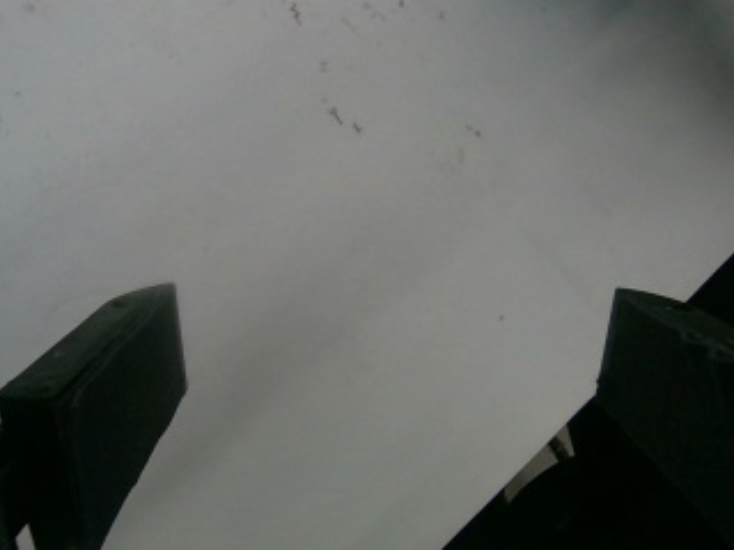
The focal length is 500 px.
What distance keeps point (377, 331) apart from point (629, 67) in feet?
0.57

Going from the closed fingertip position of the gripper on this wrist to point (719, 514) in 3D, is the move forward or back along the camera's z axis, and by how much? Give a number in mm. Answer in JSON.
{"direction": "back", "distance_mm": 44}

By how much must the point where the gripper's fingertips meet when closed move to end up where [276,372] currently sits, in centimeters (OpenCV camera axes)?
(-3.8, 3.0, 7.6)

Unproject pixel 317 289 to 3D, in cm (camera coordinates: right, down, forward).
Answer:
(-2.0, 0.6, 19.5)

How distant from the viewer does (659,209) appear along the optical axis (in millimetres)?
237

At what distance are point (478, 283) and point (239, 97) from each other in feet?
0.40

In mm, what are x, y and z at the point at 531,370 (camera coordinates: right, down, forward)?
(70, 41, 216)

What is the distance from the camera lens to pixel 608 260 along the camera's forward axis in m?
0.23

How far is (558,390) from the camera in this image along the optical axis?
21.9cm

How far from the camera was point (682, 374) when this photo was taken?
76 mm

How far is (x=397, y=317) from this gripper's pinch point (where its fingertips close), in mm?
90

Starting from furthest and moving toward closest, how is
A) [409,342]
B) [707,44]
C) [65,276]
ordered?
[707,44]
[409,342]
[65,276]

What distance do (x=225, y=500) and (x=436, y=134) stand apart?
168 millimetres

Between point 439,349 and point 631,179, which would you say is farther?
point 631,179

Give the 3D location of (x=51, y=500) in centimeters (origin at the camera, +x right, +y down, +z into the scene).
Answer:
(-4.0, 2.9, 6.1)

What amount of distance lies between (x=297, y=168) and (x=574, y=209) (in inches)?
4.88

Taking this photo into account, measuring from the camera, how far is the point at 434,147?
0.694ft

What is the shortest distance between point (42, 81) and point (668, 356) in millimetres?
209

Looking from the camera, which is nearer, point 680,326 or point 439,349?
point 680,326

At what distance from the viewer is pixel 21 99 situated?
17.3 centimetres

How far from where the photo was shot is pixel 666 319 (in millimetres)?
80

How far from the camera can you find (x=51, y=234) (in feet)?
0.57

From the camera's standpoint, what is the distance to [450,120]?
8.43 inches

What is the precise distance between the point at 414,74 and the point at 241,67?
7.1 centimetres

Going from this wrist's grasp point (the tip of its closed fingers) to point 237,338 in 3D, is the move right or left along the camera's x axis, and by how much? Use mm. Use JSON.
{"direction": "left", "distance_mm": 53}

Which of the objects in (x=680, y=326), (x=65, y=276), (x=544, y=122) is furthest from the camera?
(x=544, y=122)

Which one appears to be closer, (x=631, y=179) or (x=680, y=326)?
(x=680, y=326)
